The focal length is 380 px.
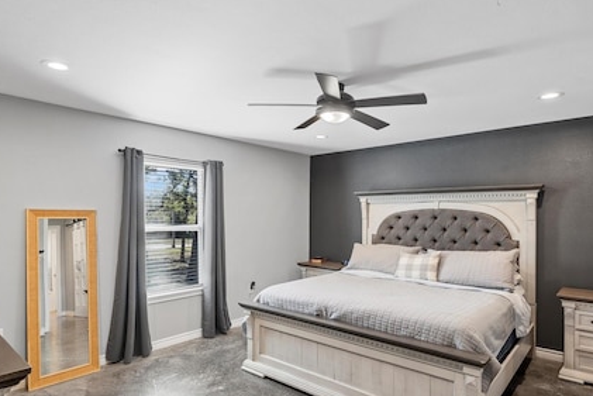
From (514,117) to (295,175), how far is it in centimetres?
296

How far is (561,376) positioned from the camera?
3267 mm

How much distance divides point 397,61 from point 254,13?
0.98m

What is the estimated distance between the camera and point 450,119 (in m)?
3.71

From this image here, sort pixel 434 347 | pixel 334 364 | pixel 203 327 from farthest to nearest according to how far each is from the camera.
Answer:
pixel 203 327
pixel 334 364
pixel 434 347

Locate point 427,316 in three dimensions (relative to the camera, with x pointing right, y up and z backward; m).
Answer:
(0.88, -0.80, -2.55)

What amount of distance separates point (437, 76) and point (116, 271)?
3.31 meters

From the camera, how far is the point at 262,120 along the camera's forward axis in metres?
3.78

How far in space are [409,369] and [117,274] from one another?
2.77 m

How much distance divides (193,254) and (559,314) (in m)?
3.93

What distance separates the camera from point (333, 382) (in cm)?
288

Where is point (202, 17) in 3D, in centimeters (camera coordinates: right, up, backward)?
(-46, 87, -188)

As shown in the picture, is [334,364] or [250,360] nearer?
[334,364]

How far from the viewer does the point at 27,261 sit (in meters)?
3.14

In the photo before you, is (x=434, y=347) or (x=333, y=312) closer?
(x=434, y=347)

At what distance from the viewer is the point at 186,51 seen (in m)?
2.26

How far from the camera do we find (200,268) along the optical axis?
4.51 meters

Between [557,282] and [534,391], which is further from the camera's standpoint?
[557,282]

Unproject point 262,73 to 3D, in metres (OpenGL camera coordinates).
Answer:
(-0.23, 0.83, -2.58)

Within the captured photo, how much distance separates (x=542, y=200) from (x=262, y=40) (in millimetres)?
3346

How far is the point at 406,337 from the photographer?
2.54 meters

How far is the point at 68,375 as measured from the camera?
3282mm

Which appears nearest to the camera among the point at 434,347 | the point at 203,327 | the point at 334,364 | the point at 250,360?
the point at 434,347
